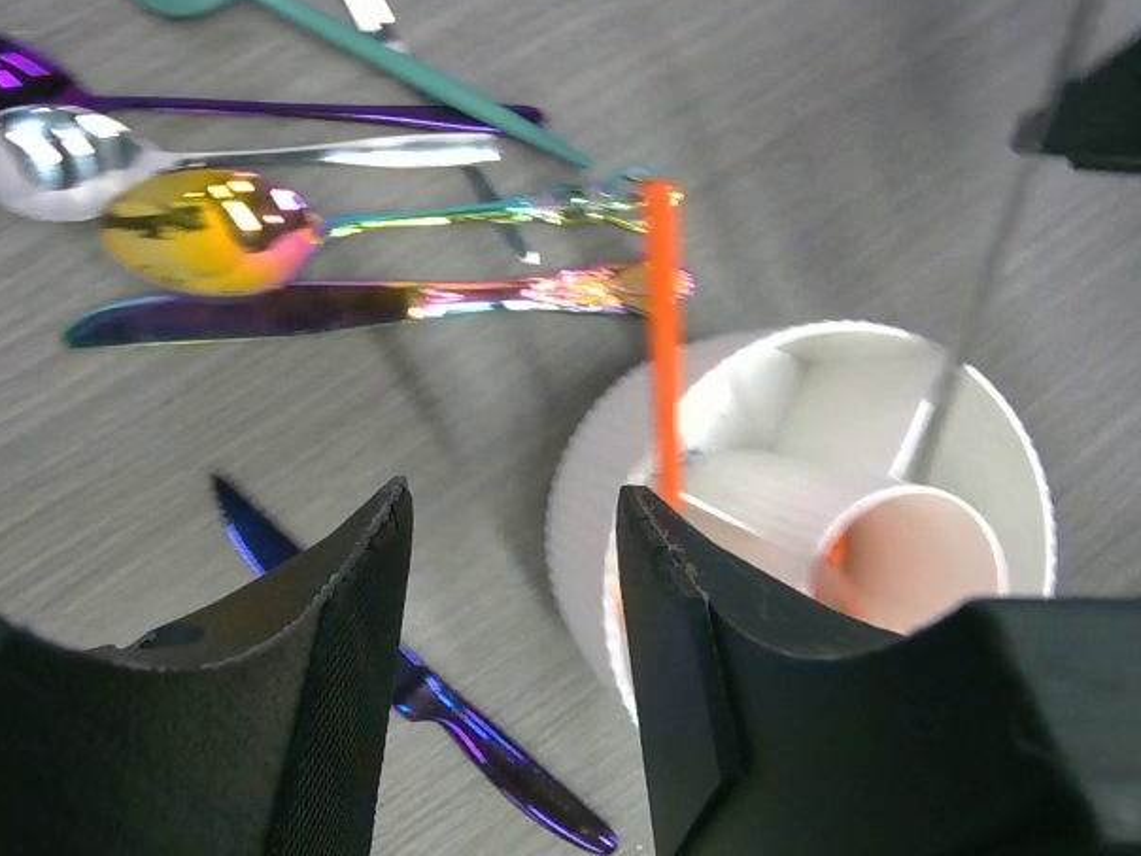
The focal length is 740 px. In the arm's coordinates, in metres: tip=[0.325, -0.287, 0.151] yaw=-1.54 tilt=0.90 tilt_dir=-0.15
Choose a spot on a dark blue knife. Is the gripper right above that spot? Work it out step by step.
Dark blue knife: pixel (425, 696)
Going straight down, the gripper lands at: (447, 456)
Gap right in the image ≈ -0.008 m
Gap up in the image ≈ -0.090 m
Image right, in the arm's axes = (cos(yaw), sin(yaw)) = (cos(-1.54), sin(-1.54)) = (0.031, -1.000)
Image up, in the arm's axes = (-sin(yaw), cos(yaw)) = (1.000, 0.031)
Move = gap right × image right + gap up × image up = -0.008 × (0.031, -1.000) + (-0.090) × (1.000, 0.031) = (-0.090, 0.005) m
Target = tip + move = (0.325, -0.287) + (-0.090, 0.005) = (0.235, -0.282) m
Length of the move = √((-0.090)² + 0.005²) = 0.090 m
Lined up (within 0.02 m)? 0.090 ≥ 0.02, so no
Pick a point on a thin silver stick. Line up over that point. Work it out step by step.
Thin silver stick: pixel (911, 458)
Going straight down, the gripper lands at: (447, 456)
Gap right in the image ≈ 0.134 m
Gap up in the image ≈ 0.003 m
Image right, in the arm's axes = (cos(yaw), sin(yaw)) = (cos(-1.54), sin(-1.54)) = (0.031, -1.000)
Image up, in the arm's axes = (-sin(yaw), cos(yaw)) = (1.000, 0.031)
Move = gap right × image right + gap up × image up = 0.134 × (0.031, -1.000) + 0.003 × (1.000, 0.031) = (0.007, -0.134) m
Target = tip + move = (0.325, -0.287) + (0.007, -0.134) = (0.332, -0.421) m
Length of the move = √(0.007² + (-0.134)²) = 0.134 m
Lined up already (within 0.02 m)? 0.134 ≥ 0.02, so no
